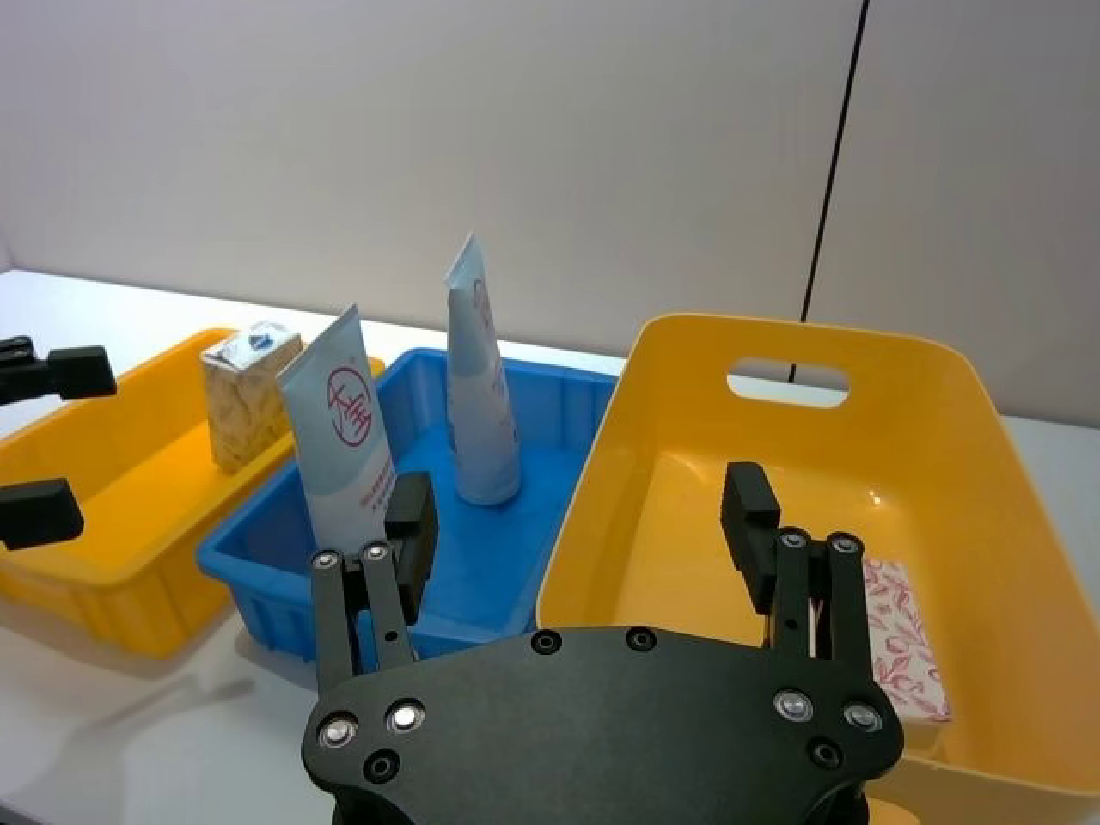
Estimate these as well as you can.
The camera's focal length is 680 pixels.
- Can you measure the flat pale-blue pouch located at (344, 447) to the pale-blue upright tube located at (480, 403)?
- About 105 millimetres.
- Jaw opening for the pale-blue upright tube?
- About 34 millimetres.
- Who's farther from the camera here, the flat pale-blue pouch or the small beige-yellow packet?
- The small beige-yellow packet.
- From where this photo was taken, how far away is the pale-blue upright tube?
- About 396 millimetres.
